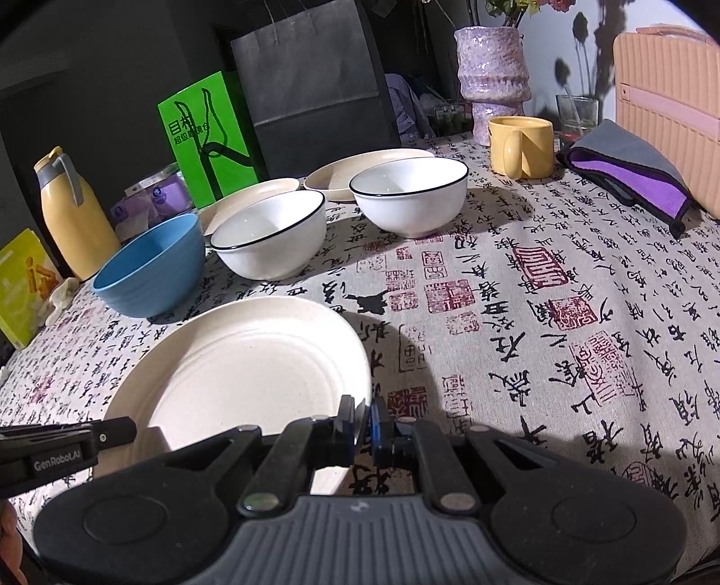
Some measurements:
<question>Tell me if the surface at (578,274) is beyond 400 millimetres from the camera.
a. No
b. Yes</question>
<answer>a</answer>
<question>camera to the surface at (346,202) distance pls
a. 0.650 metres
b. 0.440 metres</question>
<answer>b</answer>
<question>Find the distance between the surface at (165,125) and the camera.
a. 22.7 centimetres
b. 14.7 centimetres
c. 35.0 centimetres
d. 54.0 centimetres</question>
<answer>d</answer>
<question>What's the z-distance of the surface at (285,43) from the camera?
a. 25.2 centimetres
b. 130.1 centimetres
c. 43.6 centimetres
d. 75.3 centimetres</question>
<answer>c</answer>
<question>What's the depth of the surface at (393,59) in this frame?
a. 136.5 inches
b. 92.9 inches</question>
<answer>b</answer>
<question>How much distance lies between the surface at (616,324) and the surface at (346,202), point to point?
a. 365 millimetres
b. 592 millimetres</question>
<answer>a</answer>
